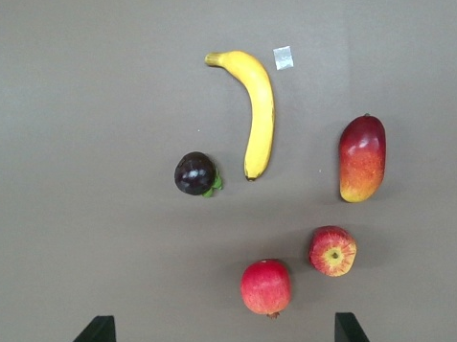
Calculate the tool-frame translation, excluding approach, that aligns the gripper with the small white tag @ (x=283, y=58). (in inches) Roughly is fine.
right: 2 and up: 8
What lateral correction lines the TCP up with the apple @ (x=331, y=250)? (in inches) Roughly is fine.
right: 5
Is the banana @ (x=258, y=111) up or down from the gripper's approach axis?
up
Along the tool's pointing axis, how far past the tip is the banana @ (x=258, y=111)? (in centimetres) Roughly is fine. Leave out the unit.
36
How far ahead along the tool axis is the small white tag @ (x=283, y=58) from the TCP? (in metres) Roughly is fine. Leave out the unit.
0.39
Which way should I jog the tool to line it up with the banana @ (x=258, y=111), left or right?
right
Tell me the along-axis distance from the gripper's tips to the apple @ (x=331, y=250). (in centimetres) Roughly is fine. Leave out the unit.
34
